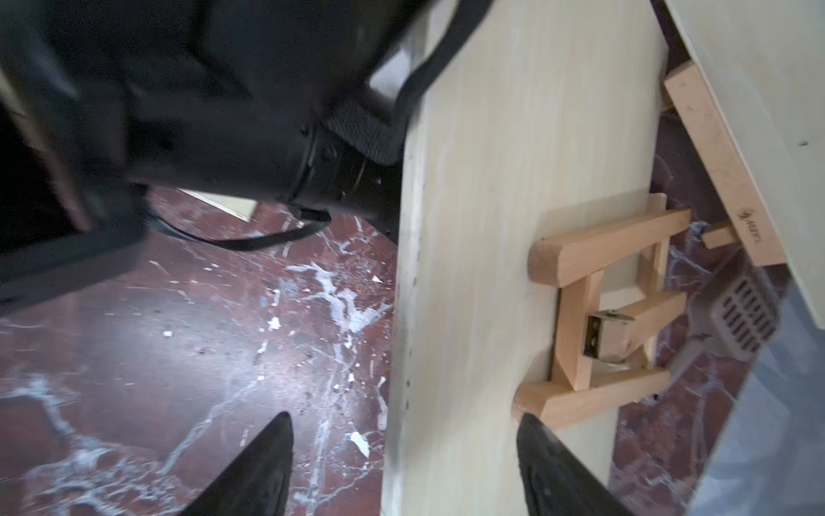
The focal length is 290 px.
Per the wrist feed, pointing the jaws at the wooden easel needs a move up.
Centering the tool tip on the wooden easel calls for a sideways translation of 3.0 inches to the right.
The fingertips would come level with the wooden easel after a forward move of 2.3 inches.
